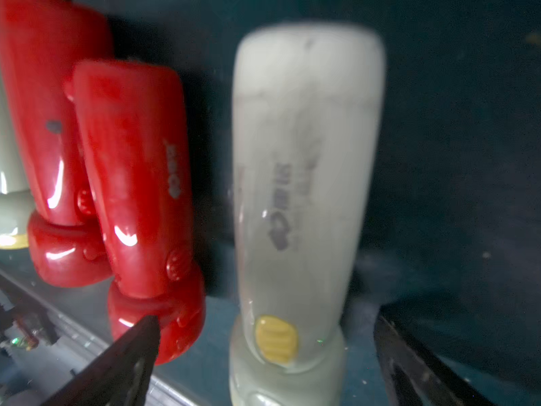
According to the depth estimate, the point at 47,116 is 8.7 cm from the camera.
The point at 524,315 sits 7.8 cm from the camera.
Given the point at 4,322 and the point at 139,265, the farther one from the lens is the point at 4,322.
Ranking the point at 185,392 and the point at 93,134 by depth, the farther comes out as the point at 185,392.
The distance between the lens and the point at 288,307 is 7.5 cm.
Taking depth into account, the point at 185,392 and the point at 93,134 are 23.3 cm apart.
